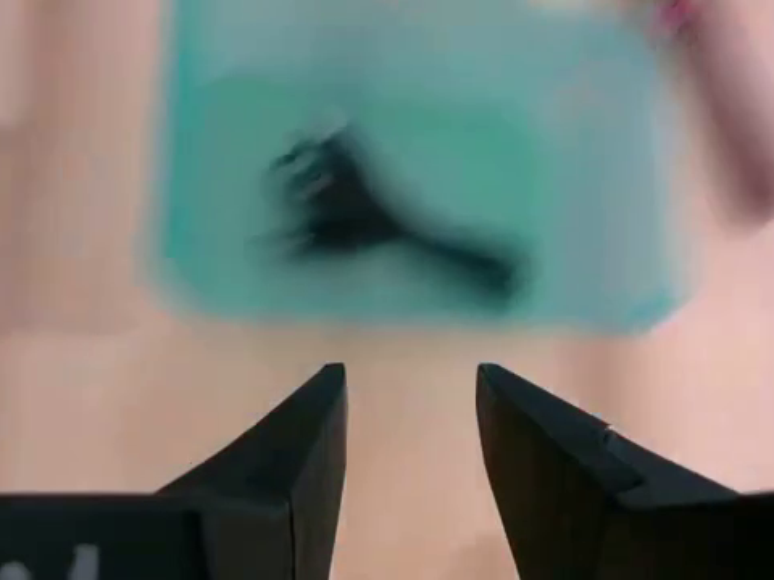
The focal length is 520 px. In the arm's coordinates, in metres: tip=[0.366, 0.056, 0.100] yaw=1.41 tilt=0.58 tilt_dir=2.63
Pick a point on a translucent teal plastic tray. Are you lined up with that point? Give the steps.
Translucent teal plastic tray: pixel (503, 99)
Going straight down, the gripper lands at: (336, 384)
Offset right in the image ≈ 0.078 m
Offset up in the image ≈ 0.136 m
Image right, in the arm's axes = (cos(yaw), sin(yaw)) = (cos(1.41), sin(1.41)) = (0.160, 0.987)
Image up, in the arm's axes = (-sin(yaw), cos(yaw)) = (-0.987, 0.160)
Move = offset right × image right + offset up × image up = 0.078 × (0.160, 0.987) + 0.136 × (-0.987, 0.160) = (-0.122, 0.099) m
Target = tip + move = (0.366, 0.056) + (-0.122, 0.099) = (0.244, 0.155) m
Length of the move = √((-0.122)² + 0.099²) = 0.157 m
Lined up (within 0.02 m)? 0.157 ≥ 0.02, so no
